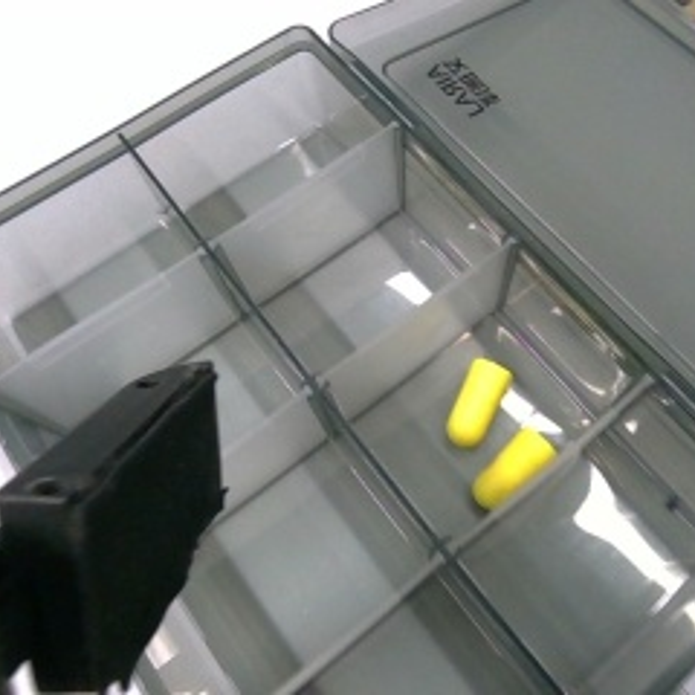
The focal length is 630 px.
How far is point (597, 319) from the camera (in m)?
0.157
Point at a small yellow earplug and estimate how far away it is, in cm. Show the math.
Position in the image: (528, 453)
Edge pixels: (477, 503), (543, 438)
Apparent size = sqrt((543 - 477)^2 + (503 - 438)^2) = 93 px
Actual size ≈ 2.5 cm
Distance from the camera = focal length * actual size / apparent size = 630 * 2.5 / 93 = 16.9 cm
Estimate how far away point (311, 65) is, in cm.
19.6
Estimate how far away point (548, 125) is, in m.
0.211
